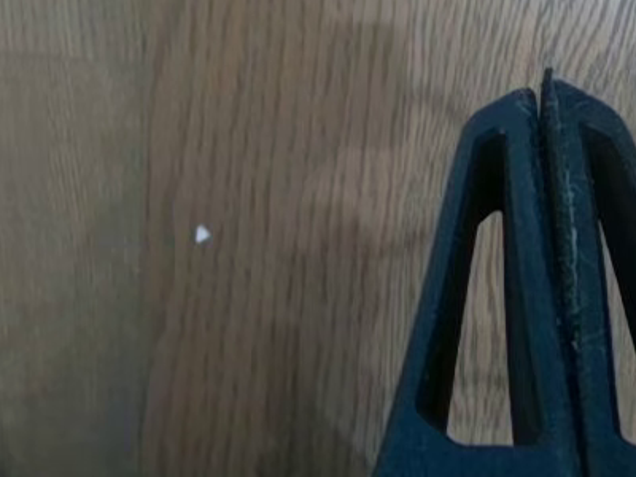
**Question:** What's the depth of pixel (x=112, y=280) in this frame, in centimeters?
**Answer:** 52.5 cm

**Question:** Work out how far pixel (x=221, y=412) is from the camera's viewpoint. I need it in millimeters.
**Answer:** 536 mm

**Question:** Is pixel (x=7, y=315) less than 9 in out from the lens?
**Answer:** no

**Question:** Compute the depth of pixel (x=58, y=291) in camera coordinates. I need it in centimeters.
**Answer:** 53.2 cm

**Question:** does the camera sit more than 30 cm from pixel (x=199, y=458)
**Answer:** yes

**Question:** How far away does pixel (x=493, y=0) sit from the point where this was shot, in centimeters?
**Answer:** 45.3 cm

